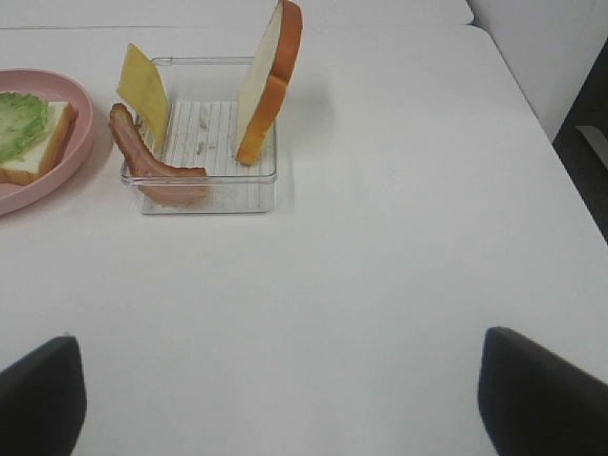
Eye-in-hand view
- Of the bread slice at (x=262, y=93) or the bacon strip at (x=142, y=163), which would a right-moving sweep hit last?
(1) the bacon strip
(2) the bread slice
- 2
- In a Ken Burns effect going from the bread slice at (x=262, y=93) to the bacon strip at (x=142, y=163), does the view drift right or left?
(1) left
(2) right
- 1
